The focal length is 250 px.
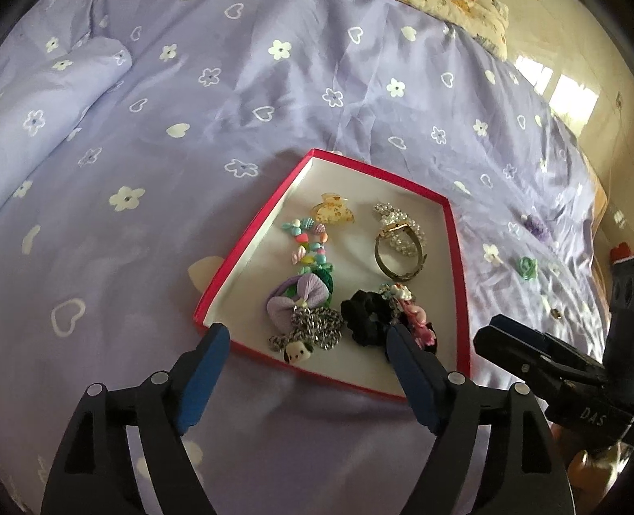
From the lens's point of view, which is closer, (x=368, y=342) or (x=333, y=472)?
(x=333, y=472)

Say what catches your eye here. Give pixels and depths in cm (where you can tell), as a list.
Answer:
- lilac flower-print bedsheet (239, 96): 36.1 cm
- small green rose-shaped trinket (528, 268)
- shallow red cardboard tray (454, 255): 25.8 cm

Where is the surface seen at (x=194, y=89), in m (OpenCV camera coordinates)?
(-0.219, -0.307, 0.340)

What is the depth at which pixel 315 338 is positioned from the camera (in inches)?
6.82

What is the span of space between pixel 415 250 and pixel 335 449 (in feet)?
0.70

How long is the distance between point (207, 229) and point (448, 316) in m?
0.25

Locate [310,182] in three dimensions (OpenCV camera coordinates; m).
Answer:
(-0.008, -0.096, 0.314)

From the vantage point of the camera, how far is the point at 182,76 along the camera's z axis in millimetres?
332

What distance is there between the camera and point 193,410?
0.06 m

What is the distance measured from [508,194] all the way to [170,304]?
2.212ft

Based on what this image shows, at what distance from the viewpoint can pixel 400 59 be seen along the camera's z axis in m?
0.38

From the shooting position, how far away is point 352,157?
37.0 cm

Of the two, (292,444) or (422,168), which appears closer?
(292,444)

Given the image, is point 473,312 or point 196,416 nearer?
point 196,416

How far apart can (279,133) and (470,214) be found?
0.33 m

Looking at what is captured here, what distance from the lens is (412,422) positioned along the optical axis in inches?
5.46

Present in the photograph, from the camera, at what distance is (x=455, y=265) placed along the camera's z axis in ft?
0.82

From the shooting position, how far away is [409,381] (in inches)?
3.21
